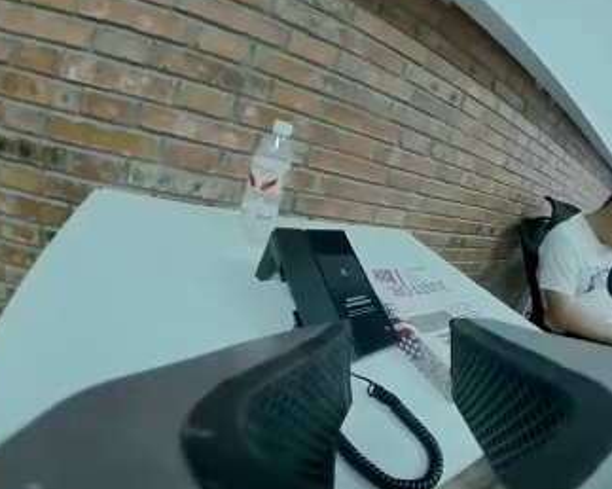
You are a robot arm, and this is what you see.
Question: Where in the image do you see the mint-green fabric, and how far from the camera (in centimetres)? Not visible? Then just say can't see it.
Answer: can't see it

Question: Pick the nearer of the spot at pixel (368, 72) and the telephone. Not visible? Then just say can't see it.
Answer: the telephone

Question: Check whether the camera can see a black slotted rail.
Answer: no

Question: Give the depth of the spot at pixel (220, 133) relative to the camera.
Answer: approximately 59.5cm

